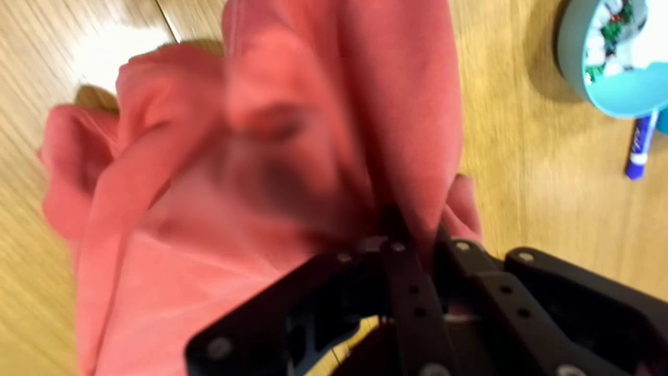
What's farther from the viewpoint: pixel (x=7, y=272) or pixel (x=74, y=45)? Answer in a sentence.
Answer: I'd go with pixel (x=7, y=272).
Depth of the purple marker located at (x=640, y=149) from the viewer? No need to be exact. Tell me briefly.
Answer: About 50 cm from the camera.
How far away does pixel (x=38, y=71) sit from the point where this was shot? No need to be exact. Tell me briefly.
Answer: 30 cm.
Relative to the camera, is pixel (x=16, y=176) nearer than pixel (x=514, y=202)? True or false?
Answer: true
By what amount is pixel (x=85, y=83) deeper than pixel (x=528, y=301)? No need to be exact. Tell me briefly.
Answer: Around 21 cm deeper.
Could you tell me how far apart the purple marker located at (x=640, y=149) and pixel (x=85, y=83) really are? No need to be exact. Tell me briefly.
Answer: 62 cm
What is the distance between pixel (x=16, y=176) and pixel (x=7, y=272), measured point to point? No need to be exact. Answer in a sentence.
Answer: I get 11 cm.
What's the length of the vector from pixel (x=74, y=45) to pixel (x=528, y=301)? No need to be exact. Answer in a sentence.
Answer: They're about 35 cm apart.
